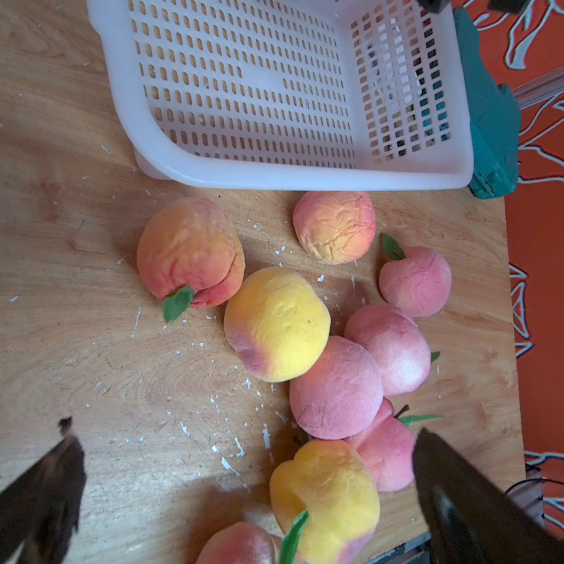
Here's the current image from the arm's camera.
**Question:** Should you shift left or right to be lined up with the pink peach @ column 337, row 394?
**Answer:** right

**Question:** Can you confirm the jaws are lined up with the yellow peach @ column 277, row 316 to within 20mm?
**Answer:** Nope.

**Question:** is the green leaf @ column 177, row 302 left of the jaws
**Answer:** Yep.

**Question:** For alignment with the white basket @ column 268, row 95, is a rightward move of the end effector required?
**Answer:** Yep.

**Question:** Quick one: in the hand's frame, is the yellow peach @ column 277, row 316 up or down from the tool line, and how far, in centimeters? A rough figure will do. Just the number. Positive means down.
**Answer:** 3

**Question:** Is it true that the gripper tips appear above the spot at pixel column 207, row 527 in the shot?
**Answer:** Yep.

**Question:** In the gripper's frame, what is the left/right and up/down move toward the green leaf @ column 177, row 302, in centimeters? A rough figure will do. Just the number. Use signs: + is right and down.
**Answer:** [-4, 2]

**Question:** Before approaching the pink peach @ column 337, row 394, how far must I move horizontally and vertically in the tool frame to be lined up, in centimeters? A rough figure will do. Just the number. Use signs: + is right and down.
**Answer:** [8, 9]

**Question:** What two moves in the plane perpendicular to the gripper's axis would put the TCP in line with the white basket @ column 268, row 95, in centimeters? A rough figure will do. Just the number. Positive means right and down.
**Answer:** [3, -9]

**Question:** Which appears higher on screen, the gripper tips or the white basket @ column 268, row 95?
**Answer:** The white basket @ column 268, row 95.

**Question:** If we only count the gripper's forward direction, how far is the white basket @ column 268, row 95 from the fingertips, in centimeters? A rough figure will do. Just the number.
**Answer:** 29

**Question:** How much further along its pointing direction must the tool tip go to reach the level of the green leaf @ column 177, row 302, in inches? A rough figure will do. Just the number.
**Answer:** 4

